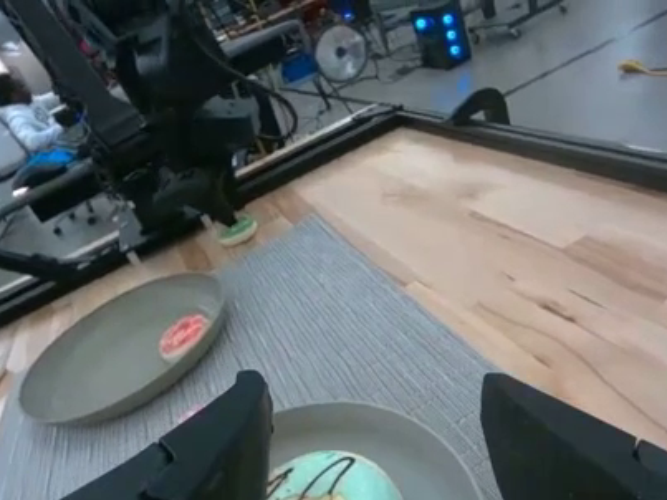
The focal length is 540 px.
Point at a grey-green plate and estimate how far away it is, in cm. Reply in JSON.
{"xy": [101, 373], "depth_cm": 47.1}
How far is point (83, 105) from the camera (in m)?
0.627
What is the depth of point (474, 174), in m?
0.550
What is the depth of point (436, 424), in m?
0.300
